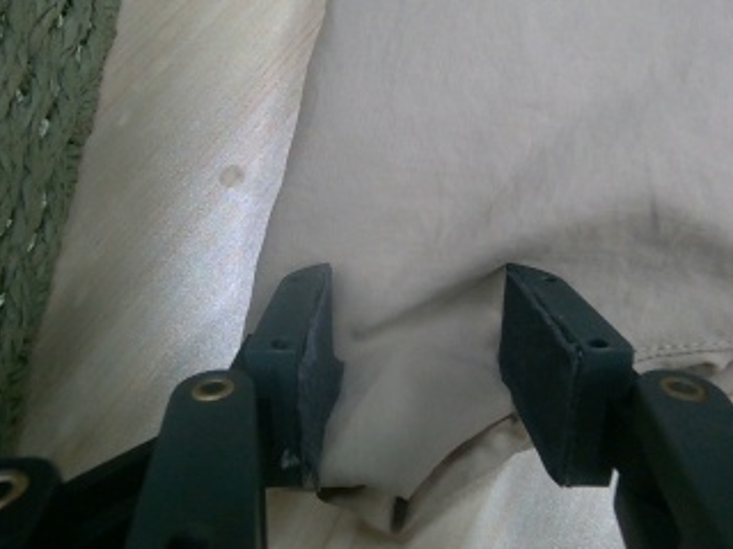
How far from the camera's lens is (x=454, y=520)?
0.092 meters

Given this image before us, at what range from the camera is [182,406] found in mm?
64

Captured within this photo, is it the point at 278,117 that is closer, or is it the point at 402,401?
the point at 402,401

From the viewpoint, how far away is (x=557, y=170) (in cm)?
12.0

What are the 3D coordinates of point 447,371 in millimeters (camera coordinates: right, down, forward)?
(16, 19, 100)

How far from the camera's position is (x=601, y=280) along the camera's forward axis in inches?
4.49

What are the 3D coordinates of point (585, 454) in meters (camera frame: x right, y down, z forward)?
(0.033, 0.027, 0.074)

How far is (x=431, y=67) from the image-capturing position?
0.420 ft

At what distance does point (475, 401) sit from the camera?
97 millimetres

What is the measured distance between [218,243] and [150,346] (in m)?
0.029

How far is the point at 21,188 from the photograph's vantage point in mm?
100

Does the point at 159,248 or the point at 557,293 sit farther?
the point at 159,248

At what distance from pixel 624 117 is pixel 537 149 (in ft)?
0.092

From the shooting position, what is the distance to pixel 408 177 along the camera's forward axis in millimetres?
117

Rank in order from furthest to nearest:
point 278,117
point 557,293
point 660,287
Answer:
point 278,117 > point 660,287 > point 557,293

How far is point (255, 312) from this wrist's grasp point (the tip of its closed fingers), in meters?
0.037

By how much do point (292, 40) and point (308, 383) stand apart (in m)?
0.111

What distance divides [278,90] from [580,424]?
115 millimetres

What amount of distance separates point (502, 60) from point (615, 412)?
0.096 m

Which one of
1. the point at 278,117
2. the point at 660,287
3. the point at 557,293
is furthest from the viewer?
the point at 278,117

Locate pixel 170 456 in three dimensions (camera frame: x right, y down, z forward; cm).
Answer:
(-2.2, 2.0, 5.5)

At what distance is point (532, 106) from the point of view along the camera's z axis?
0.415 feet

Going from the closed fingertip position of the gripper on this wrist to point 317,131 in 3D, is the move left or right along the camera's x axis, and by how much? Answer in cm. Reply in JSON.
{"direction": "left", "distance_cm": 2.2}

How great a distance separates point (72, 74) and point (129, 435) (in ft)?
0.279

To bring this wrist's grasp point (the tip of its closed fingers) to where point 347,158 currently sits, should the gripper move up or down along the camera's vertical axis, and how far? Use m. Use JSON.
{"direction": "up", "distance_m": 0.035}

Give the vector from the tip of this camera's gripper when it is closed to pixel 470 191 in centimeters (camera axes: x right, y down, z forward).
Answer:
(1.4, -2.7, 0.4)

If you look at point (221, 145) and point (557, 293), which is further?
point (221, 145)
